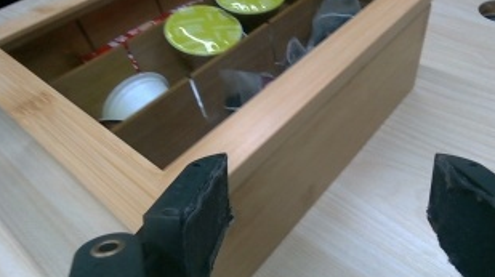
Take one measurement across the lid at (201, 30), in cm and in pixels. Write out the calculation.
Actual span: about 5.4 cm
Endpoints: (164, 30), (242, 30)
Apparent span = 242 - 164 = 78 px
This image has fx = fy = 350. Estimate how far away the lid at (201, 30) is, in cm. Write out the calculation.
Depth = focal length * actual span / apparent span = 350 * 5.4 / 78 = 24.2 cm
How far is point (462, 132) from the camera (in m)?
0.258
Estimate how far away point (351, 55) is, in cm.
18.4
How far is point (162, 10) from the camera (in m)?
0.316
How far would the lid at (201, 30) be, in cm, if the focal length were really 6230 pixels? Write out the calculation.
Depth = focal length * actual span / apparent span = 6230 * 5.4 / 78 = 431.3 cm
